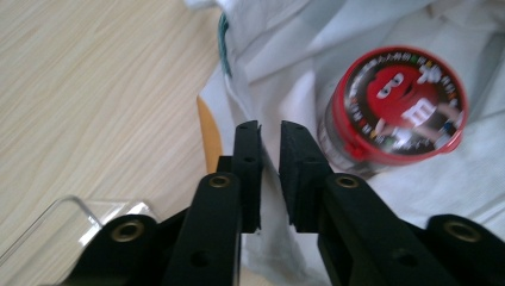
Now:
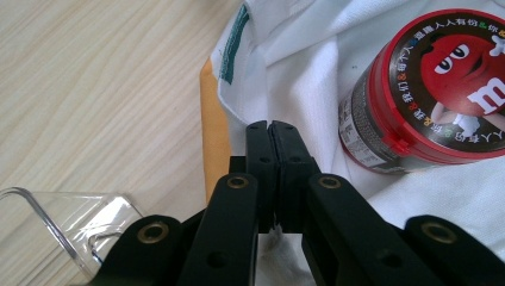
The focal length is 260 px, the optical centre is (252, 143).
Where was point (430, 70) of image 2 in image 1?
[374, 95]
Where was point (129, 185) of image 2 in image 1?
[147, 192]
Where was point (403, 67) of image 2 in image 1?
[354, 92]
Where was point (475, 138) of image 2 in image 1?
[409, 145]
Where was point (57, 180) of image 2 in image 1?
[88, 190]
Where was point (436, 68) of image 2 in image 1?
[378, 93]
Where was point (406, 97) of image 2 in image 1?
[358, 115]
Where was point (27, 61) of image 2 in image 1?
[59, 92]
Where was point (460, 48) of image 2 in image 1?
[397, 76]
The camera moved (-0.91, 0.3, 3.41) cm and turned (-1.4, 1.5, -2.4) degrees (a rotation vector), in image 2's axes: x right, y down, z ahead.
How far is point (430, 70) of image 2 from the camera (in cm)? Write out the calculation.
Same point in image 1: (374, 95)
Lens distortion: small
With the camera's turn undone = (374, 95) rotated by (1.4, -1.5, 2.4) degrees = (368, 94)
Parallax in x = 368 - 430 = -62 px
Pixels from centre = 368 - 252 = 116 px
Depth = (focal length * move right - pixels from centre * move ahead) / parallax = (260 * (-0.91) - 116 * 3.41) / (-62) = (-236.6 - 395.56) / (-62) = -632.16 / (-62) = 10.2 cm
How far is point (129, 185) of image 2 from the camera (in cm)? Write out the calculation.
Same point in image 1: (147, 192)
Lens distortion: small
With the camera's turn undone = (147, 192) rotated by (1.4, -1.5, 2.4) degrees = (138, 181)
Parallax in x = 138 - 129 = 9 px, too small to triangulate
Depth ~ 17.9 cm
